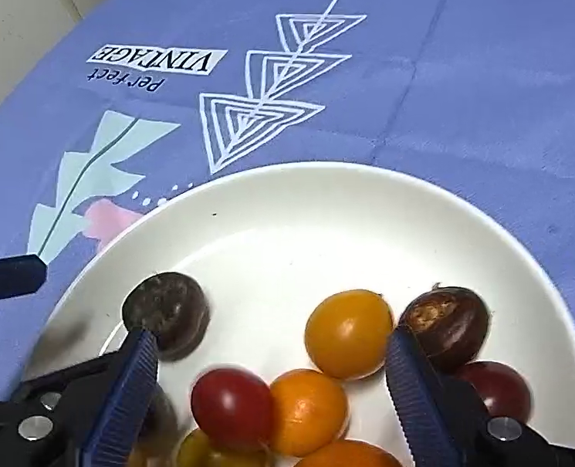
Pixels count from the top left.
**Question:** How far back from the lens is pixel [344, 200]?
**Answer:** Pixel [344, 200] sits about 23.3 centimetres away.

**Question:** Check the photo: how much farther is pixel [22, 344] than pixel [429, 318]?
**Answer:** 8.7 centimetres, approximately.

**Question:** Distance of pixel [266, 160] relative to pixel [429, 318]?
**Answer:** Just about 16.2 centimetres.

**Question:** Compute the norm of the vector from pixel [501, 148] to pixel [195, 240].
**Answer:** Approximately 18.3 centimetres.

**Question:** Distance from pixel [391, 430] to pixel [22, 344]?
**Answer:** 22.9 centimetres or so.

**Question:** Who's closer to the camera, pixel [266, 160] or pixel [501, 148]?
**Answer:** Should be pixel [501, 148].

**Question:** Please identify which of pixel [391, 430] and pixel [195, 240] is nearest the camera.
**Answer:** Pixel [391, 430] is closer.

